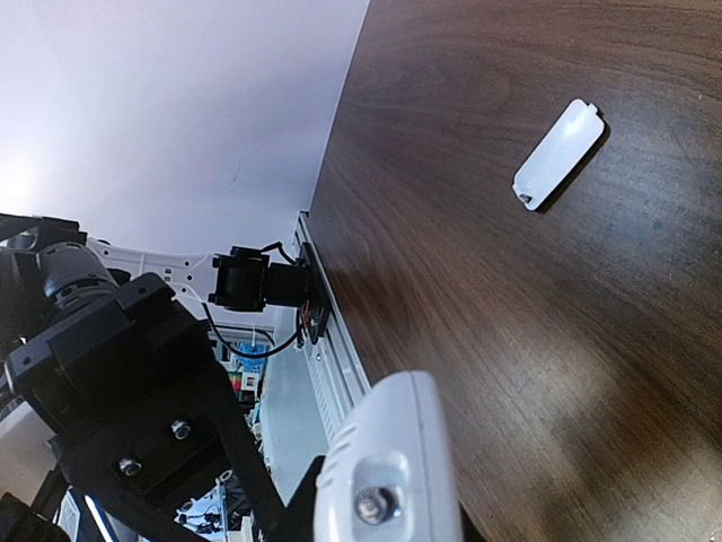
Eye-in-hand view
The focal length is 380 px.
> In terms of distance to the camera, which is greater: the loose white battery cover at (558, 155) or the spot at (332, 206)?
The spot at (332, 206).
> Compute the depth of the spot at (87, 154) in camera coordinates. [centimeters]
55.3 centimeters.
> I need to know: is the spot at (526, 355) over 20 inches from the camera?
No.
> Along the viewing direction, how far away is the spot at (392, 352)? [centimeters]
31.4 centimeters.
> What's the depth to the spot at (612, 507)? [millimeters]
112 millimeters.
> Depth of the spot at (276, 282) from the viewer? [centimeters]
53.4 centimeters.
